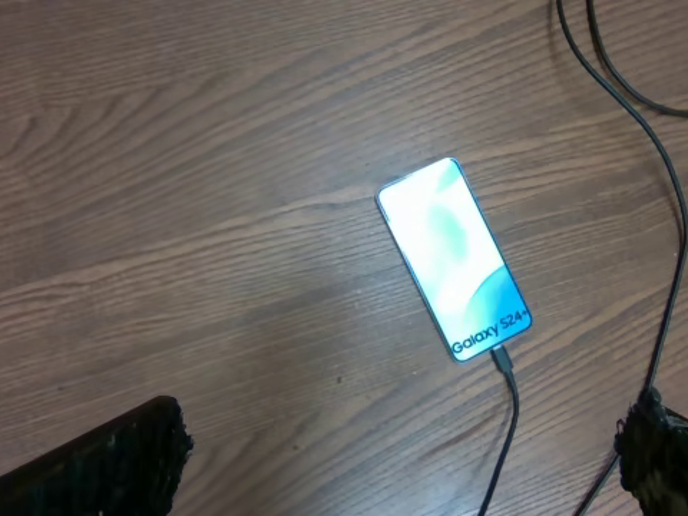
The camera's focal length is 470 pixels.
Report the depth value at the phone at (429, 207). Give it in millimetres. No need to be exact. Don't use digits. three hundred eighty-four millimetres
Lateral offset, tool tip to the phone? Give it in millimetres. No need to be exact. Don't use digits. right by fourteen millimetres
